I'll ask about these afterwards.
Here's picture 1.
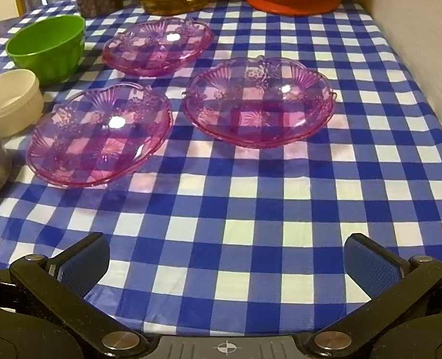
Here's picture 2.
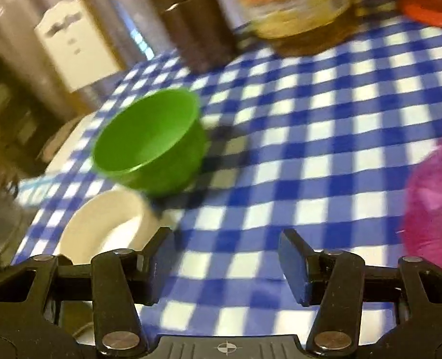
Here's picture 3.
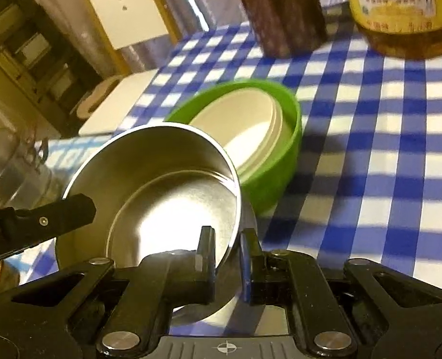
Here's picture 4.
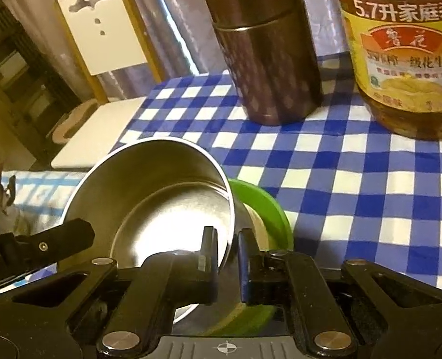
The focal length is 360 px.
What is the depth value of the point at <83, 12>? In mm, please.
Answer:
1216 millimetres
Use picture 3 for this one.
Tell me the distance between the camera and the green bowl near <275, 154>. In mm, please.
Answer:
287 millimetres
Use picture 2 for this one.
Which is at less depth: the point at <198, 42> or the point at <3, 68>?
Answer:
the point at <198, 42>
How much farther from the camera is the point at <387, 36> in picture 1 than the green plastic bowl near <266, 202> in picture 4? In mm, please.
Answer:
309 millimetres
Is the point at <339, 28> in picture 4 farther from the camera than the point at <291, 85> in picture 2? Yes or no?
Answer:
yes
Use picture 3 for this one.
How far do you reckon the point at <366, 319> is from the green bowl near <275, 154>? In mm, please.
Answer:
223 millimetres
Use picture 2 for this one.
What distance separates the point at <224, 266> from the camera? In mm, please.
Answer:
326 millimetres
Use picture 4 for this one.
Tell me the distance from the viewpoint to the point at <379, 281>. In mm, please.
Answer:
82 millimetres
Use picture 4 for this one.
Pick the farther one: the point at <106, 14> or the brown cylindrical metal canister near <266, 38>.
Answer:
the point at <106, 14>
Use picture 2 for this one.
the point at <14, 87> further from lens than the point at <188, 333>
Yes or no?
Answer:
yes
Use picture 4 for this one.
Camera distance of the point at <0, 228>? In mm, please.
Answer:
818 millimetres
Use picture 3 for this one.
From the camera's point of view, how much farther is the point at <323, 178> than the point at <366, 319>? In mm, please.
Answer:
265 millimetres
